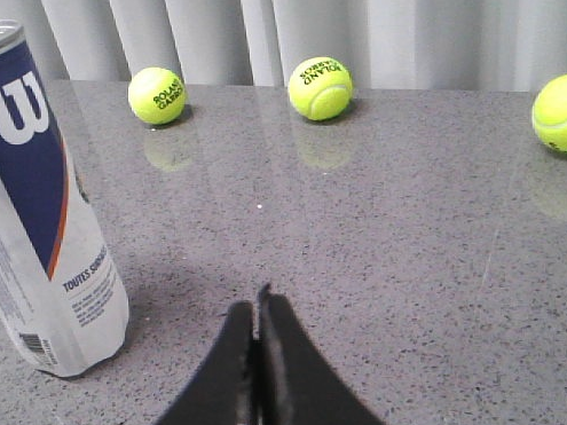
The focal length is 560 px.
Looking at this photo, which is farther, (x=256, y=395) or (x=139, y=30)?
(x=139, y=30)

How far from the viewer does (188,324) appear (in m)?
0.383

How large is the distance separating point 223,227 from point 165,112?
0.778 ft

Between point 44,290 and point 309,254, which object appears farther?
point 309,254

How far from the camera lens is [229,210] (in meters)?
0.496

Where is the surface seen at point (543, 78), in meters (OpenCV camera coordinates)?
(0.270, -0.140, 0.603)

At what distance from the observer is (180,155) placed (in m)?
0.601

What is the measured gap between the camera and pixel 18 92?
26.4cm

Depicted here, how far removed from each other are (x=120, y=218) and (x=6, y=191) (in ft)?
0.765

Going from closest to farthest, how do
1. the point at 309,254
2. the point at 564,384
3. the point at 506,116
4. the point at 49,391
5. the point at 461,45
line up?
the point at 564,384 < the point at 49,391 < the point at 309,254 < the point at 506,116 < the point at 461,45

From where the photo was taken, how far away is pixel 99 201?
1.783 feet

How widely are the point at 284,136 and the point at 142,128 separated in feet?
0.621

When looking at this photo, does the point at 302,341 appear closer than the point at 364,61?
Yes

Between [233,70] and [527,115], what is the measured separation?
380 mm

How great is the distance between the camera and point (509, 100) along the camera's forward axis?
59.5cm

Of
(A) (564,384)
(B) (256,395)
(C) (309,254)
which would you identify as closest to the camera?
(B) (256,395)

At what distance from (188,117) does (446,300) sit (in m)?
0.421

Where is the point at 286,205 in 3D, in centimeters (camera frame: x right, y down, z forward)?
(0.3, -0.6, 49.0)

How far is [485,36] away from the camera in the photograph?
0.634 meters

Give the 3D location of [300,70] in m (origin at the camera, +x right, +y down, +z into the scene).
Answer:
(0.018, -0.150, 0.593)

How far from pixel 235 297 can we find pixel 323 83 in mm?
275

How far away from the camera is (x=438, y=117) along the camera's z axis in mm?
586

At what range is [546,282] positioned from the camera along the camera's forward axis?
0.372 meters
